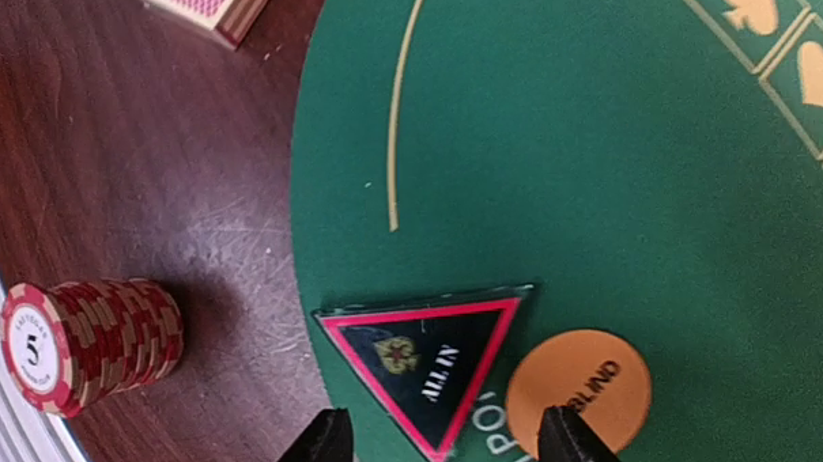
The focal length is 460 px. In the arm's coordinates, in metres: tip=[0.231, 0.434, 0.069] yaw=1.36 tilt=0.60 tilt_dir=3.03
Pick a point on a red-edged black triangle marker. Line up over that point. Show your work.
Red-edged black triangle marker: at (422, 352)
Going straight down, the gripper lands at: (456, 383)
Gap right in the picture: about -0.010 m
Gap up in the picture: about 0.010 m
Picture right, in the arm's axes = (cos(yaw), sin(yaw)) = (cos(1.36), sin(1.36)) = (0.209, 0.978)
Picture up, in the arm's axes = (-sin(yaw), cos(yaw)) = (-0.978, 0.209)
Move = gap right * picture right + gap up * picture up = -0.010 * (0.209, 0.978) + 0.010 * (-0.978, 0.209) = (-0.012, -0.008) m
Target = tip + move = (0.231, 0.434) + (-0.012, -0.008) = (0.219, 0.426) m
Distance to move = sqrt((-0.012)^2 + (-0.008)^2) = 0.014 m
Lined up to begin with (within 0.02 m)? 0.014 < 0.02, so yes
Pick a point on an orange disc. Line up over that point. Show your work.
Orange disc: at (588, 371)
Going straight down, the gripper lands at: (456, 383)
Gap right in the picture: about 0.044 m
Gap up in the picture: about 0.001 m
Picture right, in the arm's axes = (cos(yaw), sin(yaw)) = (cos(1.36), sin(1.36)) = (0.209, 0.978)
Picture up, in the arm's axes = (-sin(yaw), cos(yaw)) = (-0.978, 0.209)
Move = gap right * picture right + gap up * picture up = 0.044 * (0.209, 0.978) + 0.001 * (-0.978, 0.209) = (0.008, 0.043) m
Target = tip + move = (0.231, 0.434) + (0.008, 0.043) = (0.239, 0.477) m
Distance to move = sqrt(0.008^2 + 0.043^2) = 0.044 m
Lined up to begin with (within 0.02 m)? 0.044 >= 0.02, so no
